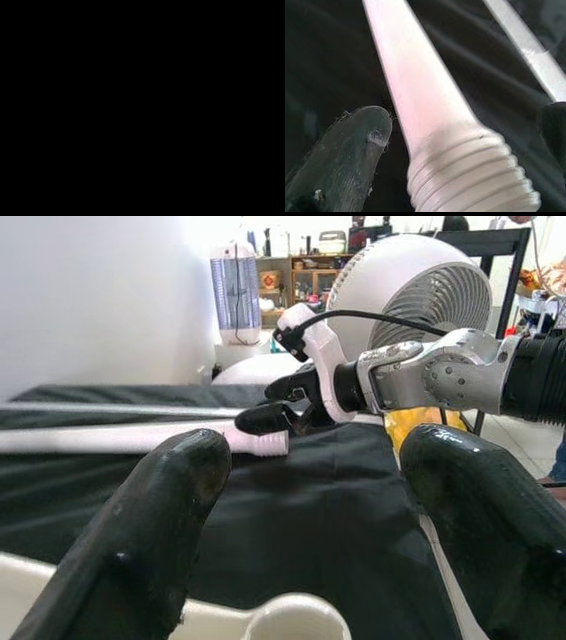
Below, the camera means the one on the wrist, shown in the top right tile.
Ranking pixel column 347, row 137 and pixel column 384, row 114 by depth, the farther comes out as pixel column 384, row 114.
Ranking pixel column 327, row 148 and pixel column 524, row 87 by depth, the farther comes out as pixel column 524, row 87.
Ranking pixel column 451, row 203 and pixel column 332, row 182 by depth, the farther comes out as pixel column 451, row 203.
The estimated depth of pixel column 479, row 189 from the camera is 101 millimetres.
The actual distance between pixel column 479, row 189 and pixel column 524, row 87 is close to 172 millimetres.
